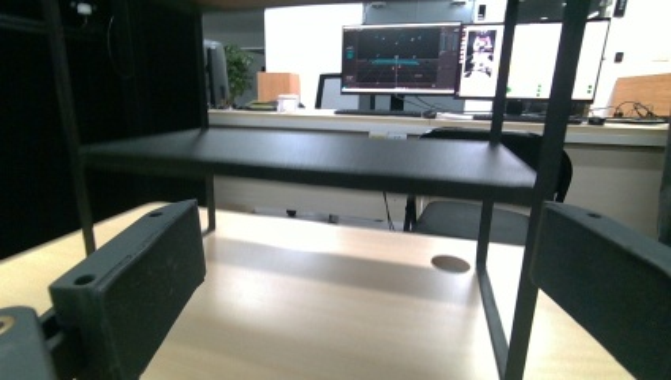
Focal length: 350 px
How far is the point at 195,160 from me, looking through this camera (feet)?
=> 0.8
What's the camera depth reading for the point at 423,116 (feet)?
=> 5.0
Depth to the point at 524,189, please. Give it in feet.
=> 0.6
